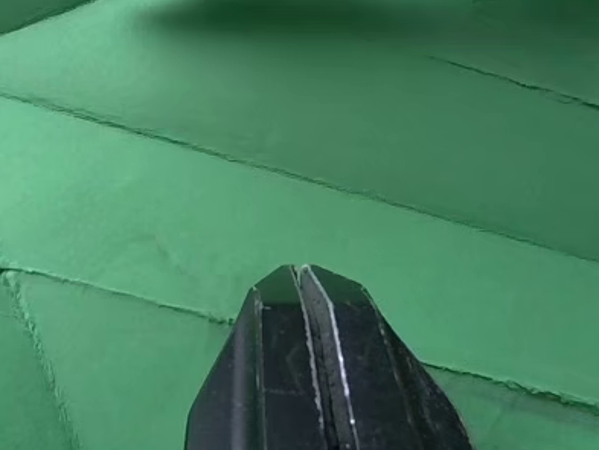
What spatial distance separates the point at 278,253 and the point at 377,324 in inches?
1.32

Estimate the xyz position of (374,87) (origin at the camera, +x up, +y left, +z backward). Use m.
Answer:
(0.030, -0.016, -0.133)

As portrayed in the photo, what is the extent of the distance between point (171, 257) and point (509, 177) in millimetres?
69

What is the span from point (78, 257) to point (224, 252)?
0.025 meters

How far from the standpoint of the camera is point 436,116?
0.131m

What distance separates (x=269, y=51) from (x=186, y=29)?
0.019 m

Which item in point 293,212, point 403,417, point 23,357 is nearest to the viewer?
point 403,417

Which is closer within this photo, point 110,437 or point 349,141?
point 110,437

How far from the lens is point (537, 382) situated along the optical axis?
0.099 metres

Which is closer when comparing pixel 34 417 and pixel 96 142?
pixel 34 417

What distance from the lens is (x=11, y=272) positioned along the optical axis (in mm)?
94

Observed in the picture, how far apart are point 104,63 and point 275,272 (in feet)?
0.207

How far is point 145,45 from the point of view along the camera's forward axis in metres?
0.130

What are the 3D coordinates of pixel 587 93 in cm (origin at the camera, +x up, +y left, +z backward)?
(3.0, -6.5, -14.1)

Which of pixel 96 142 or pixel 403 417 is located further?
pixel 96 142

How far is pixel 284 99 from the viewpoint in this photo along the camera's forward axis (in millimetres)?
127

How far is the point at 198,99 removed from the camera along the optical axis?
124 mm

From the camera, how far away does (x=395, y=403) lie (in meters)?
0.063

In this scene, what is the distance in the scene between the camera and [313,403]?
0.202 feet

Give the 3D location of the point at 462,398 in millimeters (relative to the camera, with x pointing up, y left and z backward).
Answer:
(-27, -25, -95)

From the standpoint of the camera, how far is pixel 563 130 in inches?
5.26

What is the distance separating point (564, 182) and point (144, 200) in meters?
0.084

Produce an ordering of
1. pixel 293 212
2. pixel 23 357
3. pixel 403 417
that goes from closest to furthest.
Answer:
pixel 403 417, pixel 23 357, pixel 293 212
